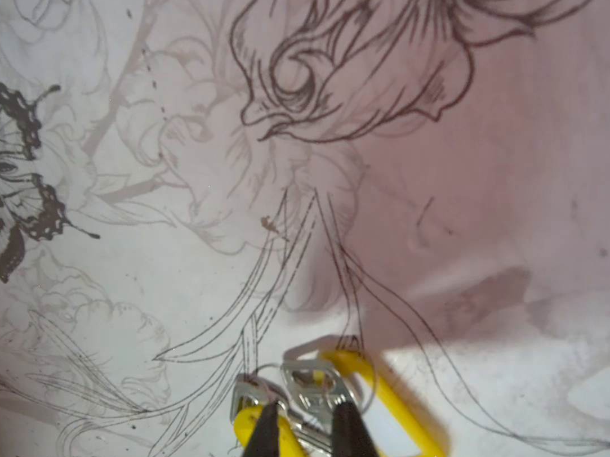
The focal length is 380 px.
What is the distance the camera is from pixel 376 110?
0.274 ft

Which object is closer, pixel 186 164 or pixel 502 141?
pixel 502 141

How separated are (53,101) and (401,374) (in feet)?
0.416

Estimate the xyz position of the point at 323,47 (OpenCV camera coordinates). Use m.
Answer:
(0.004, -0.037, 0.082)

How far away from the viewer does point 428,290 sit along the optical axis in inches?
3.76

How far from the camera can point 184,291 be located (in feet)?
0.411

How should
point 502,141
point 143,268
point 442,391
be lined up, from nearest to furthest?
point 502,141, point 442,391, point 143,268

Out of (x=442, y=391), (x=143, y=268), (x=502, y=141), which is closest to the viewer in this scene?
(x=502, y=141)

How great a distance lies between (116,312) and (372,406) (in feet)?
0.313

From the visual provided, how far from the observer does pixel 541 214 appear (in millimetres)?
80

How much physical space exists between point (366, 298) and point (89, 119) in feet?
0.308

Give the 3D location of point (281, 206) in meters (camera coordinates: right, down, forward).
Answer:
(-0.006, -0.006, 0.101)

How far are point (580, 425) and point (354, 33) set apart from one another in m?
0.103

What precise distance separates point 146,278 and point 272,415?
0.214ft

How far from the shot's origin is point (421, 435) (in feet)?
0.362

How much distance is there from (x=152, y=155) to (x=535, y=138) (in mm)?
96

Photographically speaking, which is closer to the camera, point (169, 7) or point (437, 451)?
point (169, 7)

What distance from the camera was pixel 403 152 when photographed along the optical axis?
8.5 cm

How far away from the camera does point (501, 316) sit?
0.301ft

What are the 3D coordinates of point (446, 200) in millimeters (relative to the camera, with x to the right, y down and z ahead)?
(32, -6, 86)

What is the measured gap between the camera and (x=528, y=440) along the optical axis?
0.336 feet

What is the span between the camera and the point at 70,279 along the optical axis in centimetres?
14.4
